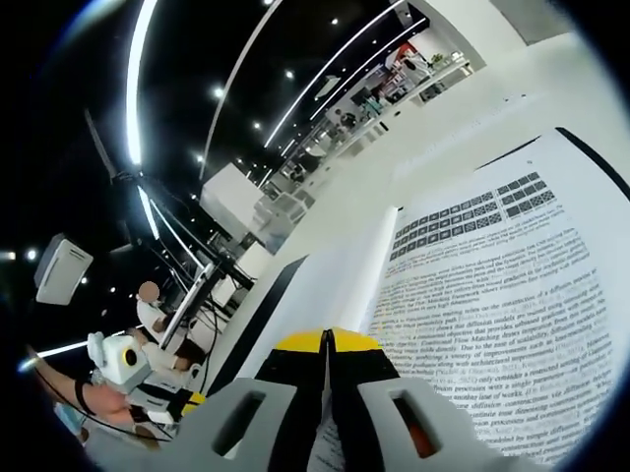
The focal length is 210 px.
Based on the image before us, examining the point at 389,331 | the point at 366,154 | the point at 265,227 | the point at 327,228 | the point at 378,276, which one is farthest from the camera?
the point at 265,227

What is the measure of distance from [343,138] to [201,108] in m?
3.482

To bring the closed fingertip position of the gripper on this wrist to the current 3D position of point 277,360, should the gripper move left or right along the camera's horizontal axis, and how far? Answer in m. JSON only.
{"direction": "left", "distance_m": 0.023}

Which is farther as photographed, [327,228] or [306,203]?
[306,203]

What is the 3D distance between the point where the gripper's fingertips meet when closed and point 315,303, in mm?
81

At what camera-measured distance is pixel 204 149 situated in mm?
3267

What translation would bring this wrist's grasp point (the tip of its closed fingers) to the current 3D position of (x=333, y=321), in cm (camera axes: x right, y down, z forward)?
(0.4, 0.2, 3.1)

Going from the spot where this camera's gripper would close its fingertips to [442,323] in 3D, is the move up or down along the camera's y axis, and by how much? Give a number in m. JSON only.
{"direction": "up", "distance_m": 0.023}

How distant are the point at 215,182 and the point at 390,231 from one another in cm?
485.9

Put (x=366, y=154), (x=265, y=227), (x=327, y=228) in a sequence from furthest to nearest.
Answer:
(x=265, y=227)
(x=366, y=154)
(x=327, y=228)

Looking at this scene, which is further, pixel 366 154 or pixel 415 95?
pixel 415 95

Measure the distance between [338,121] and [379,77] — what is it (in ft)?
5.593

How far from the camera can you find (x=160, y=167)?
2666mm

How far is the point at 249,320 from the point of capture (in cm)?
35.8

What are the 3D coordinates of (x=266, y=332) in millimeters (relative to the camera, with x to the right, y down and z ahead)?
(-75, 124, 252)

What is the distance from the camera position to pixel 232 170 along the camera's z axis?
14.760 feet

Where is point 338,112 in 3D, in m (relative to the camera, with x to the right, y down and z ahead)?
(0.411, -3.399, 4.774)

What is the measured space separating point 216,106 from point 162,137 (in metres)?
1.012

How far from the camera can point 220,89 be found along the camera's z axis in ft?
7.644

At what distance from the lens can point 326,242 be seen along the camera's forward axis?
336 millimetres

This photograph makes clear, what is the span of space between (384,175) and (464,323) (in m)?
0.331

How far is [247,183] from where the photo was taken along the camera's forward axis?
178.56 inches

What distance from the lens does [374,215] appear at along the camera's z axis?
26.3 centimetres

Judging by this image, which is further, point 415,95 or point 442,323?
point 415,95

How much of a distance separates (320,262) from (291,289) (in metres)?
0.059

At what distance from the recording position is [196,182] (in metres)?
3.899

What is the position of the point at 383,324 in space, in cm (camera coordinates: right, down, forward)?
(3.6, 4.9, 11.2)
